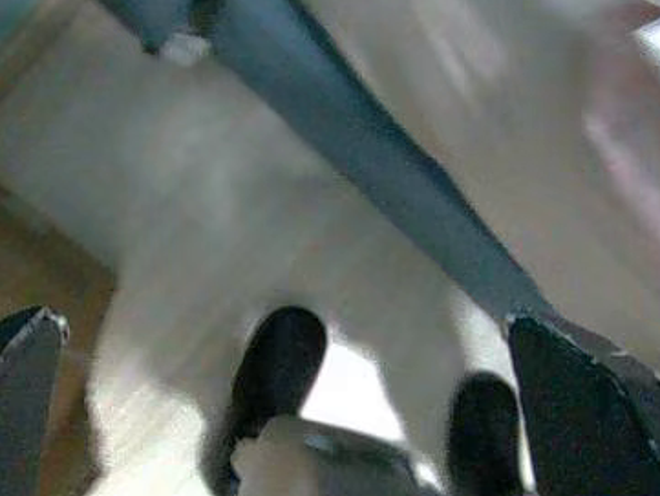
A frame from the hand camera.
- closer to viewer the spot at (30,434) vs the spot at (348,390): spot at (30,434)
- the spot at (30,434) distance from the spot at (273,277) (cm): 66.1
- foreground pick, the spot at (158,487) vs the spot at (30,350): spot at (30,350)
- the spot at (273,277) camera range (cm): 75.4
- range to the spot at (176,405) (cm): 72.0
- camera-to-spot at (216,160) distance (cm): 75.0
